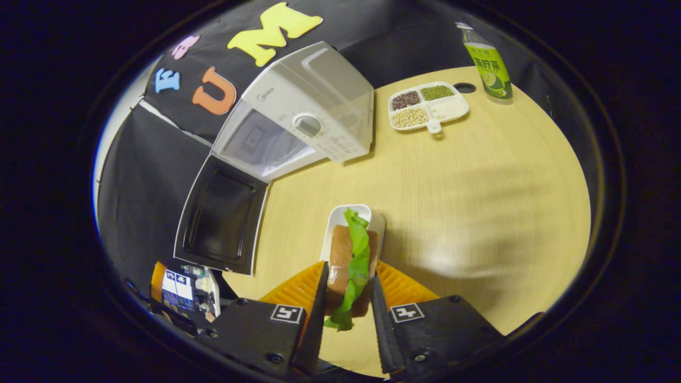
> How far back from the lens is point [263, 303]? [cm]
6.4 cm.
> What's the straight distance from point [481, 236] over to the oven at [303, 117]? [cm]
31.3 cm.
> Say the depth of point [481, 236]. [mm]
146 mm.
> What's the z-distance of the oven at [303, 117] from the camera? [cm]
23.4 cm.
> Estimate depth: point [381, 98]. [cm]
37.4 cm.
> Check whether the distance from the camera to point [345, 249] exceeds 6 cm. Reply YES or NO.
YES.
